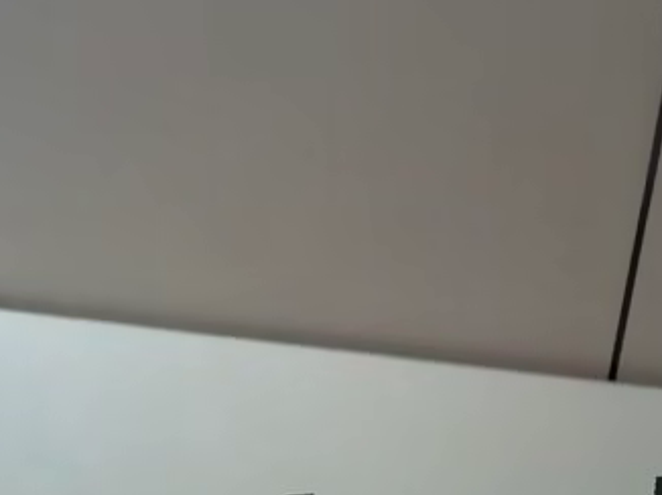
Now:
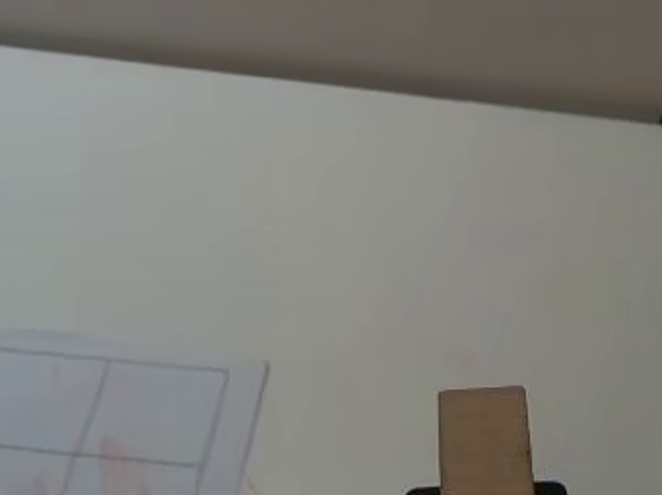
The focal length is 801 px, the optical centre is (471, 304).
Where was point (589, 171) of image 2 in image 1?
[541, 408]
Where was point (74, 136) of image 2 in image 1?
[130, 374]
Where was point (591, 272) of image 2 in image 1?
[539, 487]
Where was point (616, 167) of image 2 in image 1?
[563, 405]
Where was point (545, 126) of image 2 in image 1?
[506, 374]
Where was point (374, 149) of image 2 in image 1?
[368, 388]
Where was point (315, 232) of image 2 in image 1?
[315, 450]
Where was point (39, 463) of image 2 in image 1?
out of view
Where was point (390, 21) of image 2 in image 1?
[386, 292]
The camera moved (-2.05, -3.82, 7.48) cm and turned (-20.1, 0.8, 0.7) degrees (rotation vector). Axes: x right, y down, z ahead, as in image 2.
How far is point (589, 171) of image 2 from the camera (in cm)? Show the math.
Match in image 1: (541, 408)
Lens distortion: small
With the camera's turn undone = (541, 408) rotated by (20.1, -0.8, -0.7) degrees = (530, 123)
Parallax in x = 530 - 589 = -59 px
Pixels from centre = 530 - 471 = 59 px
Depth = (focal length · move right - pixels from centre · move ahead) / parallax = (801 · (-2.05) - 59 · 7.48) / (-59) = (-1642.05 - 441.32) / (-59) = -2083.37 / (-59) = 35.3 cm
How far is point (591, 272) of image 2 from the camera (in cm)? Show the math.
Match in image 1: (539, 487)
Lens distortion: small
With the camera's turn undone = (539, 487) rotated by (20.1, -0.8, -0.7) degrees = (527, 202)
Parallax in y = 202 - 272 = -70 px
Pixels from centre = 202 - 304 = -102 px
Depth = (focal length · move down - pixels from centre · move ahead) / parallax = (801 · (-3.82) - (-102) · 7.48) / (-70) = (-3059.82 - (-762.96)) / (-70) = -2296.86 / (-70) = 32.8 cm
